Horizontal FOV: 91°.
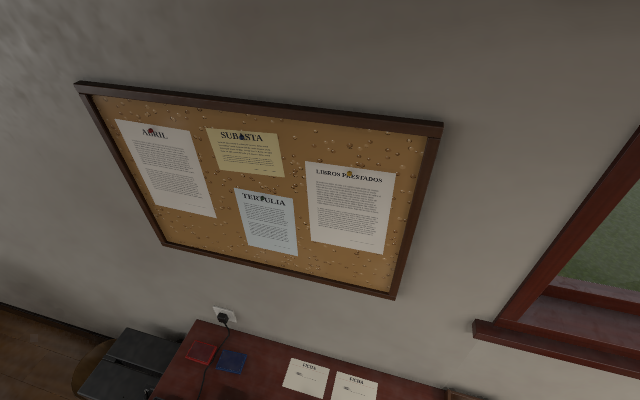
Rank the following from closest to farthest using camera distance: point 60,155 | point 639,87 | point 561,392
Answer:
point 639,87
point 60,155
point 561,392

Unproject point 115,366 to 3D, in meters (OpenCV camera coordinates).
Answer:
(-0.889, 0.724, 1.359)

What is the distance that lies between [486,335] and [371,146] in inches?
22.44

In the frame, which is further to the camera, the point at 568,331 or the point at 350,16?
the point at 568,331

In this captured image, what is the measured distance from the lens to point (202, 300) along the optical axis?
1.19m

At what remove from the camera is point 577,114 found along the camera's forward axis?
42.5 cm

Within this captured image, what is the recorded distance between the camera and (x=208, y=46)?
506 millimetres

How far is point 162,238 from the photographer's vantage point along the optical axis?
36.19 inches

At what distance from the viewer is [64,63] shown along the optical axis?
0.61 metres

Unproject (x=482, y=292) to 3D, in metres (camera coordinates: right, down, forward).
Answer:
(0.373, 0.212, 0.718)

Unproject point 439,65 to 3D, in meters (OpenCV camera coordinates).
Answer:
(0.165, -0.186, 0.432)

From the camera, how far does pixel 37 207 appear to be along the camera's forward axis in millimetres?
1053

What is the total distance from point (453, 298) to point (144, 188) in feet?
2.68

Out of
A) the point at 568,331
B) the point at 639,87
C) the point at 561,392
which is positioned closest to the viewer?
the point at 639,87

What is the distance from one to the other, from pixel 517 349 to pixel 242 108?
2.977 feet

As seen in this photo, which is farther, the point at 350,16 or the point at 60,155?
the point at 60,155

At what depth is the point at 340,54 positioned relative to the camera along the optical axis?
18.04 inches

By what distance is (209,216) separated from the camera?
2.612ft

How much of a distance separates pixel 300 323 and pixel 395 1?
98.1 centimetres

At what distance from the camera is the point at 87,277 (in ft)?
4.48

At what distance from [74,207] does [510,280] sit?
1.23 meters

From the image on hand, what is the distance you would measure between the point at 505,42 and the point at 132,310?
1735mm

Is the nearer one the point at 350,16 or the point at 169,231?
the point at 350,16
